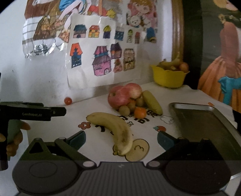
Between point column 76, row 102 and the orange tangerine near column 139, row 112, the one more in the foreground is the orange tangerine near column 139, row 112.
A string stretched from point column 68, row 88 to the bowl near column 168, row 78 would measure forty-four centimetres.
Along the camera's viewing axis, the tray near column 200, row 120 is twenty-eight centimetres out.
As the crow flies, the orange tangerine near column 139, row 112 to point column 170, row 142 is nineteen centimetres.
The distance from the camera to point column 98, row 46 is thirty-six centimetres.
